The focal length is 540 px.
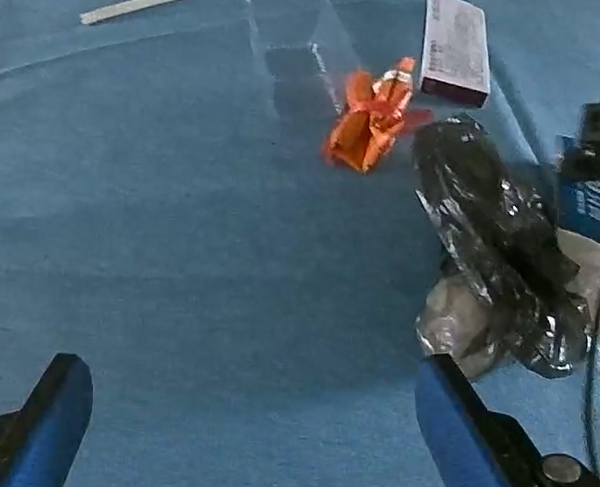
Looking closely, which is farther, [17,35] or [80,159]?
[17,35]

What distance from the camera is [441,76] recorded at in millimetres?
320

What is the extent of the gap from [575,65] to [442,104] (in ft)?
0.501

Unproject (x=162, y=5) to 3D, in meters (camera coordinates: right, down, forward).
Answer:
(-0.097, -0.171, 0.350)

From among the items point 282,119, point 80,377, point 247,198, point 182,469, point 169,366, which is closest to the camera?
point 80,377

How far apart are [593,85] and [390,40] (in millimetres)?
171

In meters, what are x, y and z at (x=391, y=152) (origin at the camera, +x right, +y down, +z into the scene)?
(0.052, -0.051, 0.299)

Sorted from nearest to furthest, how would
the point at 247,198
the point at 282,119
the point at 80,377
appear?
the point at 80,377, the point at 247,198, the point at 282,119

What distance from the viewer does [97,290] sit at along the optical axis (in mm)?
236

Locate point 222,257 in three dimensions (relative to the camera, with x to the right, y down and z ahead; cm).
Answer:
(-3.6, 0.7, 25.3)

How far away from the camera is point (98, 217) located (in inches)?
10.06

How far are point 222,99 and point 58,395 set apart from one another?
0.796ft

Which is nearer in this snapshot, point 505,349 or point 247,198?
point 505,349

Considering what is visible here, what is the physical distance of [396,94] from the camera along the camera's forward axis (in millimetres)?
289

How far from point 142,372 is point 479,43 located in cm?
30.2

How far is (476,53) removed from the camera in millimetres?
337

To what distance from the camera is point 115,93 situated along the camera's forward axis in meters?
0.301

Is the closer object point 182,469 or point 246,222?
point 182,469

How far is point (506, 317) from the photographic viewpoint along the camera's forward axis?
19.9 centimetres

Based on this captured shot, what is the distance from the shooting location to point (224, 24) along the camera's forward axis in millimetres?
345

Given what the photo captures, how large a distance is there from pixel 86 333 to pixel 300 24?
0.252m

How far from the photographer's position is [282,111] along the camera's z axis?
12.06 inches
